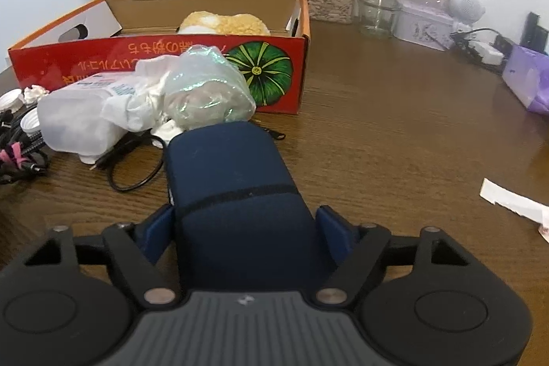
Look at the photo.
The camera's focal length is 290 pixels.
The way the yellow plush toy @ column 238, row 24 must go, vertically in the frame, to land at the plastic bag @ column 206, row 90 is down.
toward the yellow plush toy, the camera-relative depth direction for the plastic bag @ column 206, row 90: farther
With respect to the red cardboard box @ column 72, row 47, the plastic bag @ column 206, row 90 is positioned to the right in the frame.
